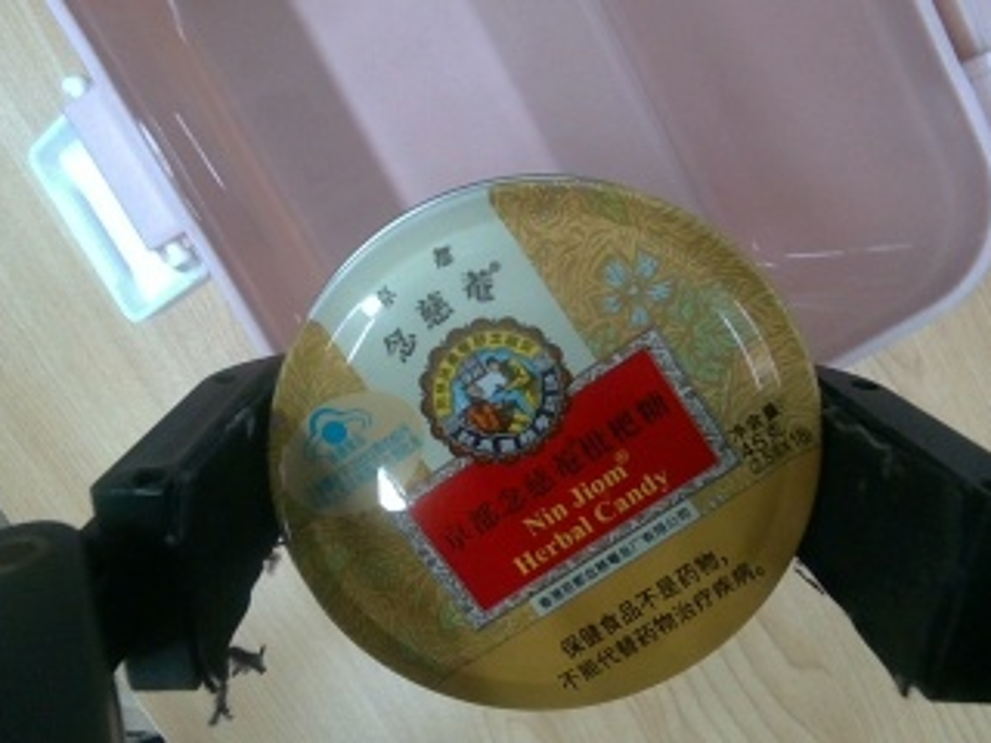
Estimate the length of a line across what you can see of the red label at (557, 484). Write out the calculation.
True size ≈ 3.3 cm
Opposite edges: (445, 558), (681, 404)
Size in pixels = sqrt((681 - 445)^2 + (558 - 404)^2) = 282 px
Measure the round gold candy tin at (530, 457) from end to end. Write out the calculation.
True size ≈ 6.5 cm
Opposite edges: (352, 636), (737, 251)
Size in pixels = sqrt((737 - 352)^2 + (636 - 251)^2) = 544 px
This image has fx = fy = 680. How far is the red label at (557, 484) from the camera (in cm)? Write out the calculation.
Depth = focal length * true size / size in pixels = 680 * 3.3 / 282 = 8.0 cm
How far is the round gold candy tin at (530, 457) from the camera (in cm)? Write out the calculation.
Depth = focal length * true size / size in pixels = 680 * 6.5 / 544 = 8.1 cm
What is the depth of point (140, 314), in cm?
15.7
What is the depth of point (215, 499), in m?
0.074
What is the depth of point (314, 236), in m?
0.256
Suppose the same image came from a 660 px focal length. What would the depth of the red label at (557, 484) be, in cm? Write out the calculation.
Depth = focal length * true size / size in pixels = 660 * 3.3 / 282 = 7.7 cm
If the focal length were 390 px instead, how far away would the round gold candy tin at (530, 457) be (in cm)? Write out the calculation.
Depth = focal length * true size / size in pixels = 390 * 6.5 / 544 = 4.7 cm
